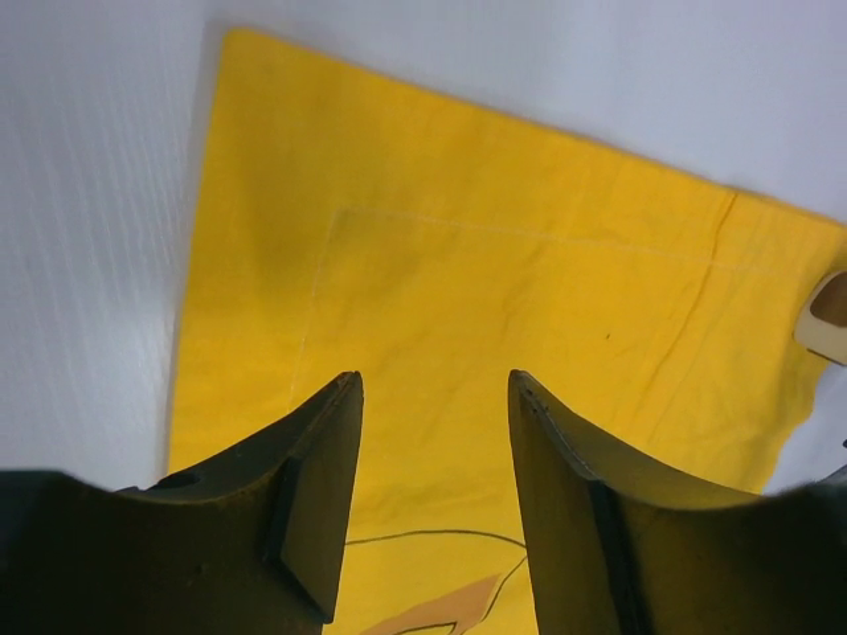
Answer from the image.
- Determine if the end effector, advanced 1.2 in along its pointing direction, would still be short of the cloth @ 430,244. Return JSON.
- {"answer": true}
